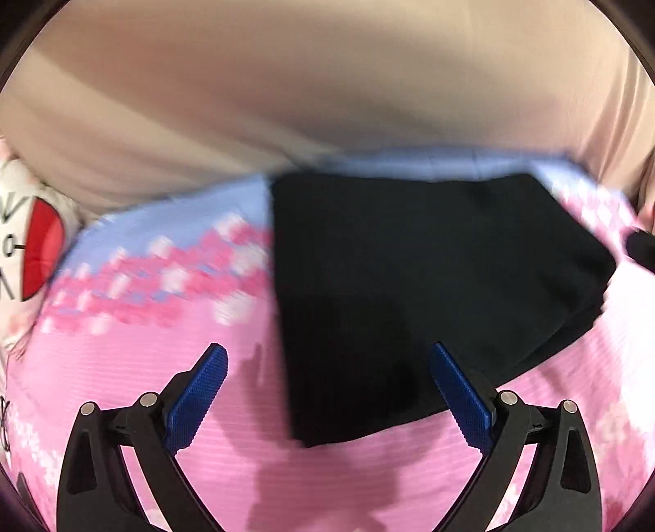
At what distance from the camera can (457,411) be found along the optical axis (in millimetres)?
79

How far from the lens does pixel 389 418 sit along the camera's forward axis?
13.2 centimetres

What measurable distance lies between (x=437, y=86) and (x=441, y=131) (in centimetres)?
7.9

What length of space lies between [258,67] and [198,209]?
197 mm

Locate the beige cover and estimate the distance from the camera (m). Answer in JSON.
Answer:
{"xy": [327, 90], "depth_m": 0.193}

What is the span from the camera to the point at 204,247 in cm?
24.9

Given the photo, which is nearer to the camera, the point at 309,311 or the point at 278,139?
the point at 309,311

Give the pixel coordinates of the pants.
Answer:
[430, 295]

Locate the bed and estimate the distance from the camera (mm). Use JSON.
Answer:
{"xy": [229, 426], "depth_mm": 138}

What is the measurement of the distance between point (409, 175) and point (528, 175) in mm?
179

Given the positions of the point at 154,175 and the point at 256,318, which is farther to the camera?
the point at 154,175

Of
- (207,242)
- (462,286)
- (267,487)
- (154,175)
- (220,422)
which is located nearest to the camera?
(267,487)

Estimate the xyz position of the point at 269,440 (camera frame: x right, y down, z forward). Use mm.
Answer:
(-37, 105, 132)

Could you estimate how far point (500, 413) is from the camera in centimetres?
5.9

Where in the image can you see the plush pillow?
(32, 245)

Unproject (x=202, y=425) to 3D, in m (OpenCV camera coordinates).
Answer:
(-0.088, 0.106, 0.138)

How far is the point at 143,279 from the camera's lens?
0.232 m

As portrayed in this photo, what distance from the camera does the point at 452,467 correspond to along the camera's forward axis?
107mm

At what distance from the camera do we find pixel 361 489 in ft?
0.354

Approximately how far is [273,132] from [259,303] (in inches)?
7.63

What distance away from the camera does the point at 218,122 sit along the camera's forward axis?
0.746 feet
